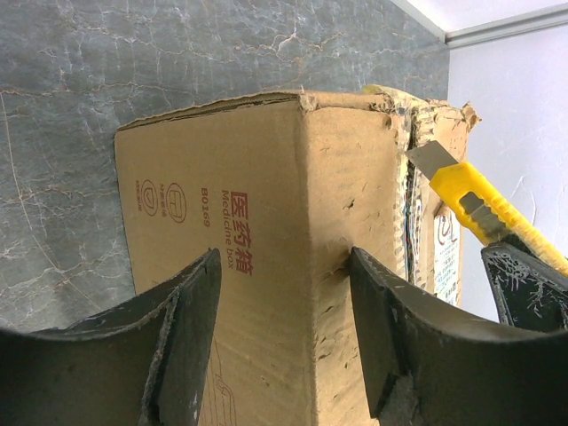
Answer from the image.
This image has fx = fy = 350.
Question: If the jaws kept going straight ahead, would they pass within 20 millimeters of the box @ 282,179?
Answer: no

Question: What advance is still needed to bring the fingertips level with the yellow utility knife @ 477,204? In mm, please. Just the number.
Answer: 28

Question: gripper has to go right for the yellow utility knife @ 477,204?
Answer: yes

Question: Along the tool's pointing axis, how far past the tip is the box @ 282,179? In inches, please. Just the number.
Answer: 0.4

